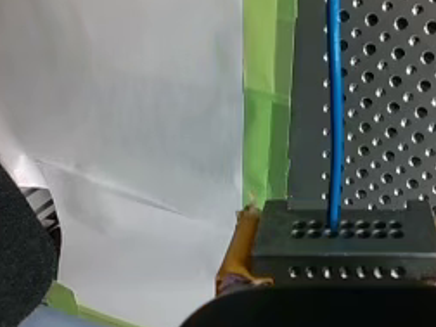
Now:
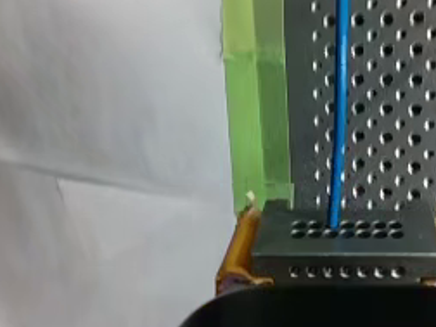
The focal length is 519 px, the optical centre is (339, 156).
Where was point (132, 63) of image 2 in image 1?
out of view
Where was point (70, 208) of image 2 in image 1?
out of view
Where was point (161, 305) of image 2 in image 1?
[156, 86]
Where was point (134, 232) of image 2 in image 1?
[118, 4]
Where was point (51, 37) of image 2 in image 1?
out of view
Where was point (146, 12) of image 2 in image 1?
out of view
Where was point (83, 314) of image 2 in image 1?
[74, 95]
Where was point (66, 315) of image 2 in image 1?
[56, 97]
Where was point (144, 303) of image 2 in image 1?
[137, 84]
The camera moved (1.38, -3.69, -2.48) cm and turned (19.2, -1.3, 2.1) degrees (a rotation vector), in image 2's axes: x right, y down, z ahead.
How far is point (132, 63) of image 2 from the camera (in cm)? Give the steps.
In image 1: out of view, so can't triangulate
Depth ≈ 41.9 cm
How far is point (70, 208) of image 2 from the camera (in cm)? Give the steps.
In image 1: out of view, so can't triangulate
Depth ≈ 47.6 cm
